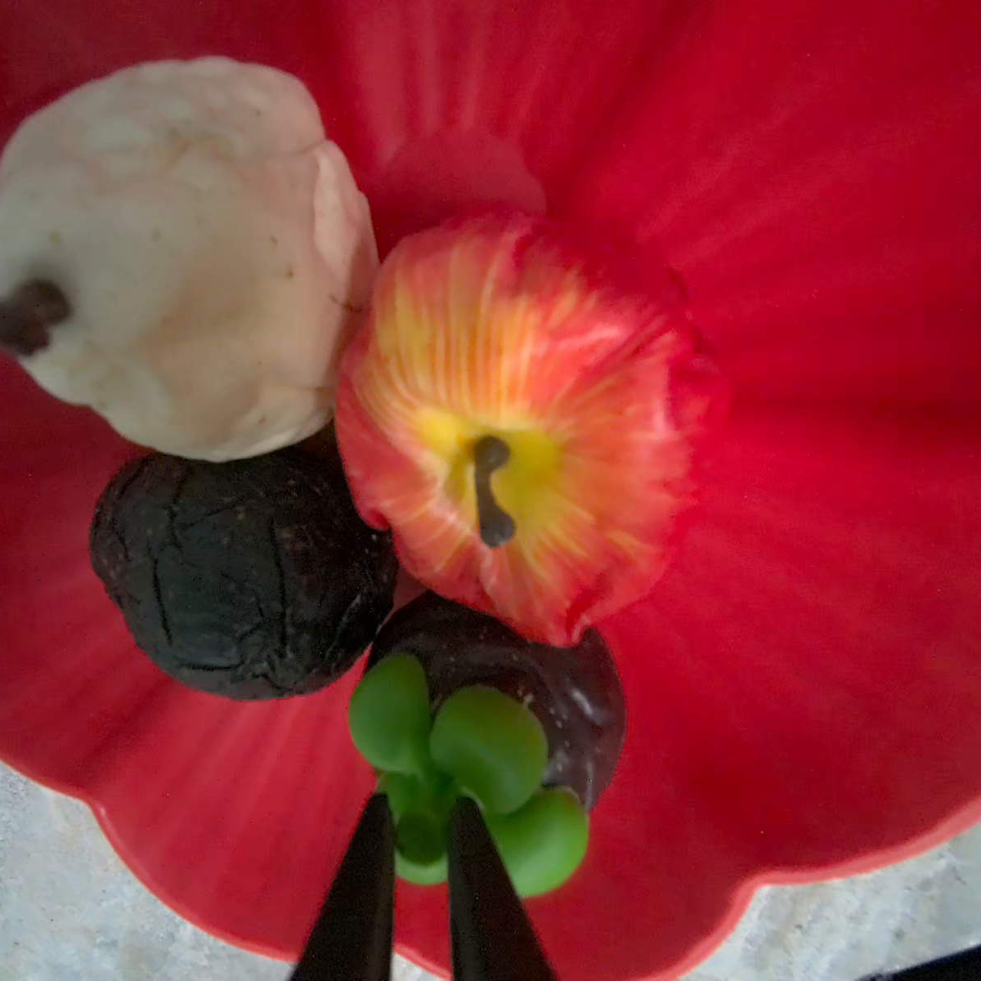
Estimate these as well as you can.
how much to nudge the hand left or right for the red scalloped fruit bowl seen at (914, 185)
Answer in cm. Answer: right 8.2 cm
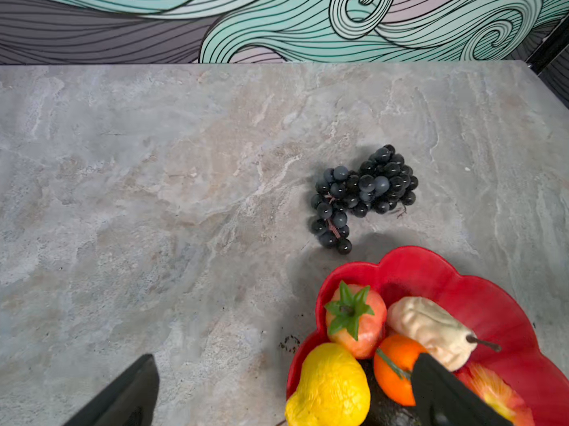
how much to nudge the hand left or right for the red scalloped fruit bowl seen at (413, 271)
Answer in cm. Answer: right 13.7 cm
